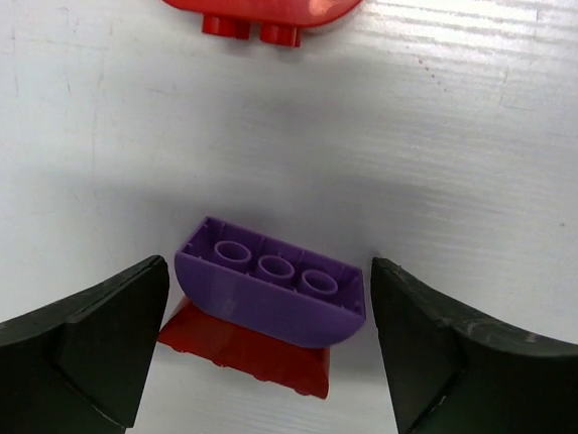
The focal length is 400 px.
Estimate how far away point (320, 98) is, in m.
0.130
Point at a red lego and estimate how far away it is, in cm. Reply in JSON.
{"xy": [249, 354], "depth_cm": 12.9}
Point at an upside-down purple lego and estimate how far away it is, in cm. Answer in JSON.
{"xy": [269, 294], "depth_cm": 11.5}
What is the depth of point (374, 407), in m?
0.177
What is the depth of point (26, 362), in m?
0.069
